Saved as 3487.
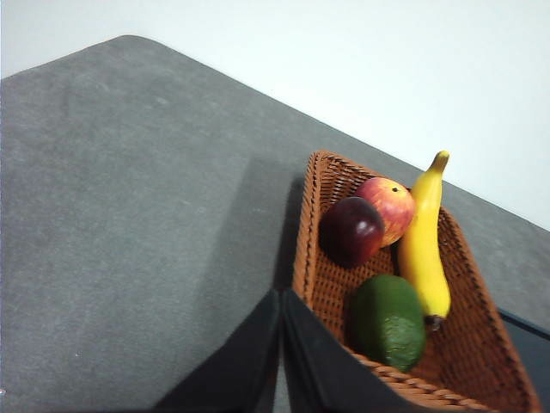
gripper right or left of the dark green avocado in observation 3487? left
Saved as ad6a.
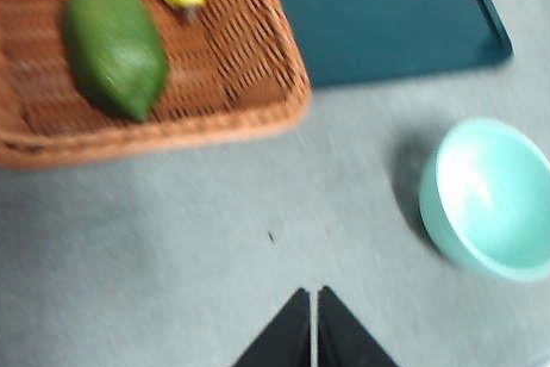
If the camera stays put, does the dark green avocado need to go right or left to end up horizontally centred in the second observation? right
